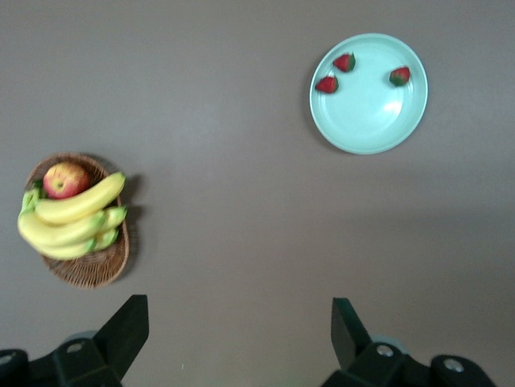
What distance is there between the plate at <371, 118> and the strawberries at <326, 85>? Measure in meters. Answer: 0.103 m
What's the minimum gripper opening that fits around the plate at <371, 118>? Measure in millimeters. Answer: 200 mm
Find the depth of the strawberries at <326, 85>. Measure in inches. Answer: 21.2 in
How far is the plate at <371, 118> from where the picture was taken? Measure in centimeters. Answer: 56.0 cm
